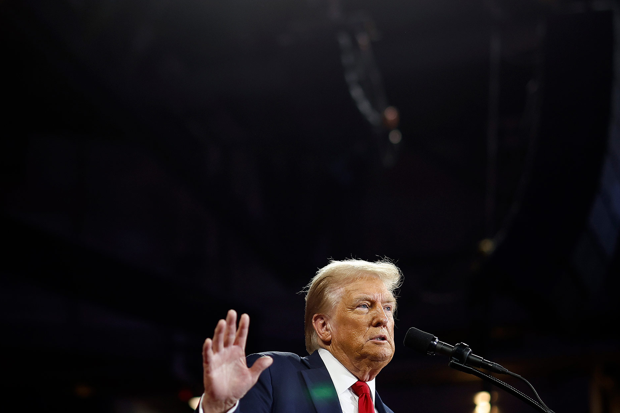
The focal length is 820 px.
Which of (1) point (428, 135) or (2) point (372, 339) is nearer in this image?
(2) point (372, 339)

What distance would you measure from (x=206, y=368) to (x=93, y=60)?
4.25 m

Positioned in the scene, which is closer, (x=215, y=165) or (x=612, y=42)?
(x=612, y=42)

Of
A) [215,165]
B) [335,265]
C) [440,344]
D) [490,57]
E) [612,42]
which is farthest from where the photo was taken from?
[215,165]

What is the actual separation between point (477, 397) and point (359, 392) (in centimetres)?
776

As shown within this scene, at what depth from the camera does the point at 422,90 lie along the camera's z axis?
7411 mm

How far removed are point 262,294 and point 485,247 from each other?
3553mm

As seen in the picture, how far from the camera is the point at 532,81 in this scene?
7.35 m

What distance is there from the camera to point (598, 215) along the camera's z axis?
456 cm

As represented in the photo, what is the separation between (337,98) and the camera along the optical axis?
6.13 m

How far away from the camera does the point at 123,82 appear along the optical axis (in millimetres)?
5820

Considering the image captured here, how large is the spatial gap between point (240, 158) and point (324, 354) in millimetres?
6928

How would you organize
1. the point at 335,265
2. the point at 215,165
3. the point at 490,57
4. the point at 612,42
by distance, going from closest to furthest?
the point at 335,265, the point at 612,42, the point at 490,57, the point at 215,165

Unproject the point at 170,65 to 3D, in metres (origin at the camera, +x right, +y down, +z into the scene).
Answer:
(-1.16, -1.17, 6.73)

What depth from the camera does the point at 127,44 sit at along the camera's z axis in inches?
232

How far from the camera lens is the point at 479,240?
8905 mm

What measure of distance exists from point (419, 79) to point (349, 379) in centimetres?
551

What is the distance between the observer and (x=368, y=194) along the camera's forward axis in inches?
359

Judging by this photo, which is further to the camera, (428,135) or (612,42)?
(428,135)

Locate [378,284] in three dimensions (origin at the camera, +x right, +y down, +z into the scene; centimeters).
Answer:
(16, 18, 193)

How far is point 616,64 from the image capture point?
4.49 metres

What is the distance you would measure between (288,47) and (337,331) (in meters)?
4.10

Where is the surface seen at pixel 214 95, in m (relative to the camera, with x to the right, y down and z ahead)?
(-0.78, -0.91, 6.65)
